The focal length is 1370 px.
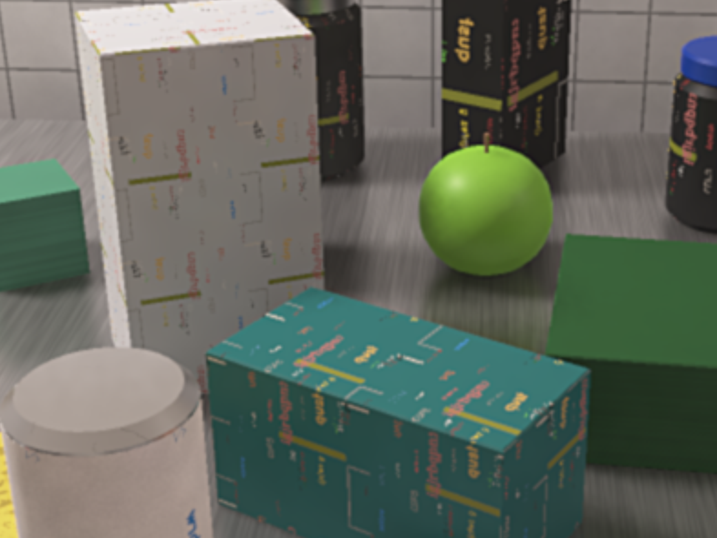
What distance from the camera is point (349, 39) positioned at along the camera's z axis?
837 mm

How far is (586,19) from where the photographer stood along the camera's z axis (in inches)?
38.17

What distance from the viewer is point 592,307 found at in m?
0.595

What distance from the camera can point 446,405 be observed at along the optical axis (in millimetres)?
489

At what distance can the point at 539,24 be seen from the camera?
0.833 meters

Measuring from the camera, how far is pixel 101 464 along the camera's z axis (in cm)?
36.3

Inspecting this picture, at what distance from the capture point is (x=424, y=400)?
1.616ft

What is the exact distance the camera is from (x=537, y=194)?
0.714 meters

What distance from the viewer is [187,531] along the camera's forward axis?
1.269 feet
